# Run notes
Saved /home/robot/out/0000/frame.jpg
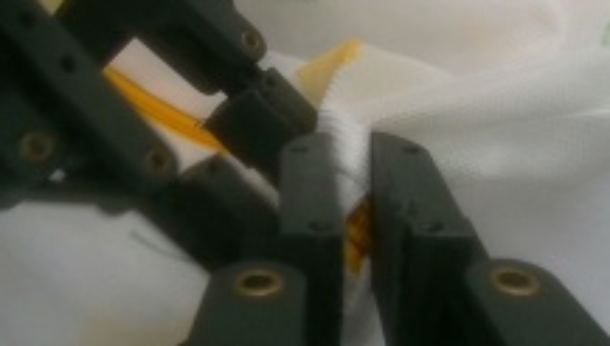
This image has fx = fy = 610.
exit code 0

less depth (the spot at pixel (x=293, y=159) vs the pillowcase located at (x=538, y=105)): the spot at pixel (x=293, y=159)
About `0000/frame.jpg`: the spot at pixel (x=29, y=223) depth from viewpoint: 193 mm
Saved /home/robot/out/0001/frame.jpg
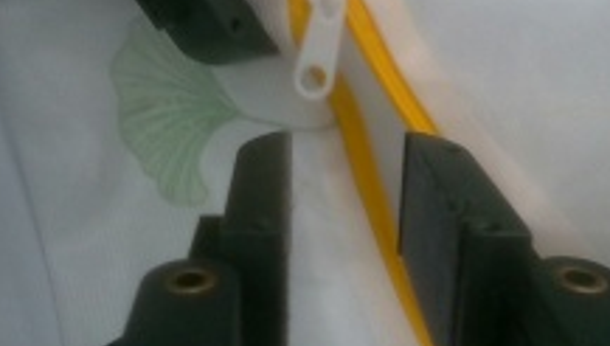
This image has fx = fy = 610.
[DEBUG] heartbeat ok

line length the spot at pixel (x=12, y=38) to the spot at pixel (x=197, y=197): 89 mm
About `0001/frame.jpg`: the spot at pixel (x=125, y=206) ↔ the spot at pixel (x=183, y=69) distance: 47 mm
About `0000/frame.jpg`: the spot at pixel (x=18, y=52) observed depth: 119 mm
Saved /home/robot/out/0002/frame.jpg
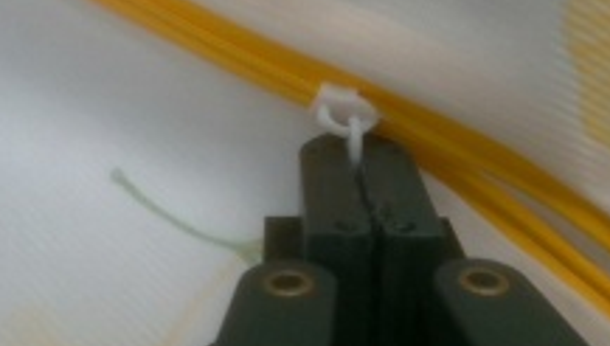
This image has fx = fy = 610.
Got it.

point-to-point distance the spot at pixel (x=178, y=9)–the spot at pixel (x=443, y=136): 57 mm
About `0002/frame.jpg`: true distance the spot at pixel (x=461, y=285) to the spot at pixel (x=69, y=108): 93 mm
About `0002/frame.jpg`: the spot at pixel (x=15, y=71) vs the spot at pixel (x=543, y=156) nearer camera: the spot at pixel (x=543, y=156)
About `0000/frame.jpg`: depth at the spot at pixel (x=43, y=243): 190 mm
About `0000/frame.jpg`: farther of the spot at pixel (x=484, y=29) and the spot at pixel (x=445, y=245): the spot at pixel (x=484, y=29)
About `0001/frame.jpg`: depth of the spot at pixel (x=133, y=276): 161 mm
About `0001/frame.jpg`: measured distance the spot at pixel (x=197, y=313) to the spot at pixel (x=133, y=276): 103 mm
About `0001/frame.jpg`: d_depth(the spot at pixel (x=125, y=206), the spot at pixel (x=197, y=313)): 104 mm
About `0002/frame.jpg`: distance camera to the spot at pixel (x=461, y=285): 70 mm
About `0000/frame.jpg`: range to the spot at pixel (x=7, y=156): 117 mm
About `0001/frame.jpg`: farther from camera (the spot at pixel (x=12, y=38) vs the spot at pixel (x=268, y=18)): the spot at pixel (x=12, y=38)
